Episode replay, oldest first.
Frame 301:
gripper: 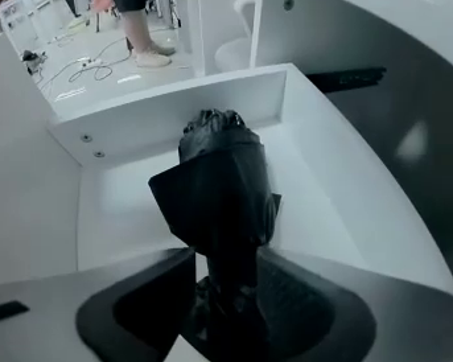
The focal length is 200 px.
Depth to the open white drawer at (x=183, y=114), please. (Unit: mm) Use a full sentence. The open white drawer at (x=183, y=114) lies at roughly 215 mm from the camera.
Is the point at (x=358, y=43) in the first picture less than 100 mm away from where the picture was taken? No
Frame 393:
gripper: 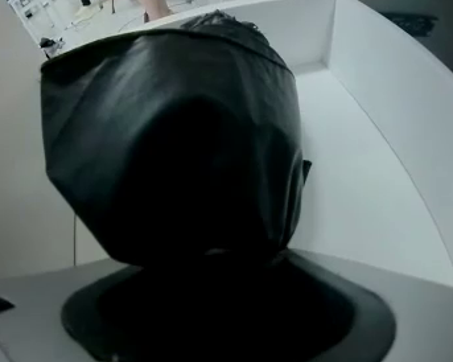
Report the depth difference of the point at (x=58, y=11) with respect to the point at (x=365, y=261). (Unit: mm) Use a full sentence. Depth-wise, the point at (x=58, y=11) exceeds the point at (x=365, y=261) by 1685 mm.
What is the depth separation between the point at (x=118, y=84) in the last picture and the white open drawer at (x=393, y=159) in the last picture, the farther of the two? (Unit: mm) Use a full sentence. Subtracting the depth of the point at (x=118, y=84) in the last picture from that of the white open drawer at (x=393, y=159) in the last picture gives 84 mm.
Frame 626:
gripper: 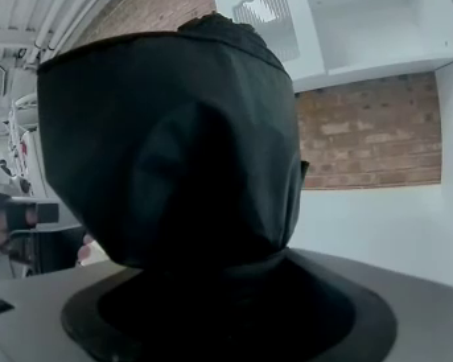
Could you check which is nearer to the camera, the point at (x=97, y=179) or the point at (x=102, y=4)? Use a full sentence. The point at (x=97, y=179) and the point at (x=102, y=4) differ in depth, and the closer of them is the point at (x=97, y=179).
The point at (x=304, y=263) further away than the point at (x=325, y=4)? No
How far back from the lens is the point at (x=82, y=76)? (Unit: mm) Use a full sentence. The camera is separated from the point at (x=82, y=76) by 55 mm.
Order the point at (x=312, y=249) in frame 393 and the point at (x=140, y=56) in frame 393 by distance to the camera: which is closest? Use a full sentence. Between the point at (x=312, y=249) in frame 393 and the point at (x=140, y=56) in frame 393, the one that comes first in depth is the point at (x=140, y=56) in frame 393.
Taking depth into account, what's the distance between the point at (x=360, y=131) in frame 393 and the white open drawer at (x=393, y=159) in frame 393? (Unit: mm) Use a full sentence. As the crow flies, the point at (x=360, y=131) in frame 393 to the white open drawer at (x=393, y=159) in frame 393 is 38 mm.
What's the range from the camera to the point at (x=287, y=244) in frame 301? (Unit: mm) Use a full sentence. The camera's distance to the point at (x=287, y=244) in frame 301 comes out to 196 mm.
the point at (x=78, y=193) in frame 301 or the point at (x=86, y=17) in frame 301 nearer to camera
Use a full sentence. Looking at the point at (x=78, y=193) in frame 301 and the point at (x=86, y=17) in frame 301, the camera sits closer to the point at (x=78, y=193) in frame 301.
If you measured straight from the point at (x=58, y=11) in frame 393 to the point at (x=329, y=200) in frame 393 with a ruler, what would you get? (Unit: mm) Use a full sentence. The segment joining the point at (x=58, y=11) in frame 393 and the point at (x=329, y=200) in frame 393 has a length of 3994 mm.
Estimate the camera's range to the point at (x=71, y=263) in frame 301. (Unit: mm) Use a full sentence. The depth of the point at (x=71, y=263) in frame 301 is 172 mm.
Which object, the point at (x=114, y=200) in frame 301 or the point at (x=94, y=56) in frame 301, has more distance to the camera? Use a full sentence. Between the point at (x=114, y=200) in frame 301 and the point at (x=94, y=56) in frame 301, the more distant from the lens is the point at (x=94, y=56) in frame 301.
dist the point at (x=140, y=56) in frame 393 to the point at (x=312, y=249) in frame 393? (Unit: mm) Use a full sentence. The distance separating the point at (x=140, y=56) in frame 393 and the point at (x=312, y=249) in frame 393 is roughly 147 mm.
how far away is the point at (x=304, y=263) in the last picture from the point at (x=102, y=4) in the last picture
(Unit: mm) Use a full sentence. A straight line from the point at (x=102, y=4) in the last picture to the point at (x=304, y=263) in the last picture would be 2336 mm long.
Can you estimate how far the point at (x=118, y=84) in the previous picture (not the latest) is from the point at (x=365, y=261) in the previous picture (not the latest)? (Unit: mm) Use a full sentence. Measured point to point, the point at (x=365, y=261) in the previous picture (not the latest) and the point at (x=118, y=84) in the previous picture (not the latest) are 175 mm apart.
